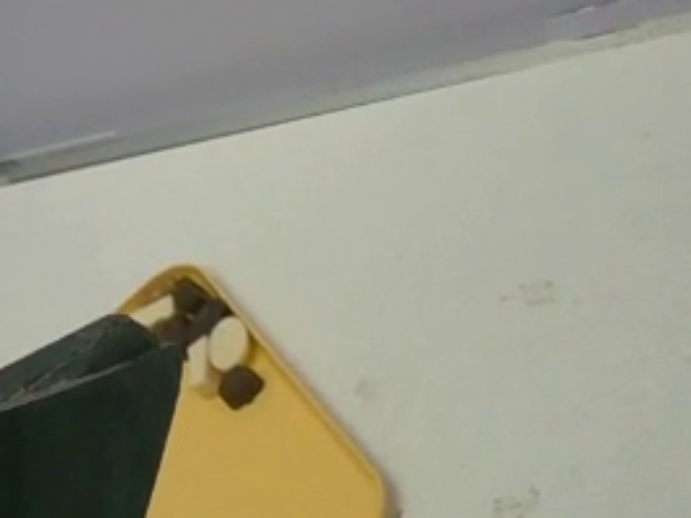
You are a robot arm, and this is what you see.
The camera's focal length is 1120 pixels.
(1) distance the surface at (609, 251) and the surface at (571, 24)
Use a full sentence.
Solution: The surface at (609, 251) and the surface at (571, 24) sit about 22.3 centimetres from each other.
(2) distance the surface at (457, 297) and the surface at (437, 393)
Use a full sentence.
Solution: The surface at (457, 297) and the surface at (437, 393) sit about 6.9 centimetres from each other.
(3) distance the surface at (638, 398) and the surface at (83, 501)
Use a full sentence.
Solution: The surface at (638, 398) and the surface at (83, 501) sit about 51.7 centimetres from each other.
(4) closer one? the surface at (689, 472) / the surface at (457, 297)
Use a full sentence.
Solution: Looking at the surface at (689, 472) and the surface at (457, 297), the camera sits closer to the surface at (689, 472).
